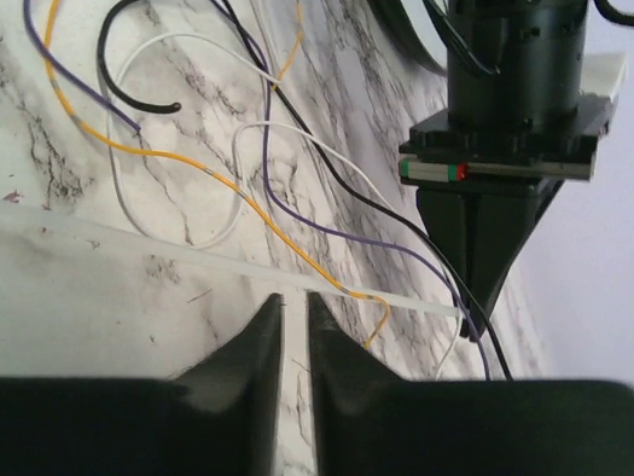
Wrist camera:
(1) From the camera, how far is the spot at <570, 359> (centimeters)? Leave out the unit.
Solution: 65.0
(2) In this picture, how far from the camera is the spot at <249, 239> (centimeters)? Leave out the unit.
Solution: 21.1
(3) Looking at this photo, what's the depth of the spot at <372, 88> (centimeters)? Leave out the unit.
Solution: 38.3
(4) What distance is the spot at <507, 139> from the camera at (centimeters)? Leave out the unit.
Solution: 20.4
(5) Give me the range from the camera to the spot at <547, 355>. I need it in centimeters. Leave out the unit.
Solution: 61.9
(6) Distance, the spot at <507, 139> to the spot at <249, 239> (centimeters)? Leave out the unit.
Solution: 11.9
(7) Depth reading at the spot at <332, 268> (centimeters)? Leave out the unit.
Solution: 26.0
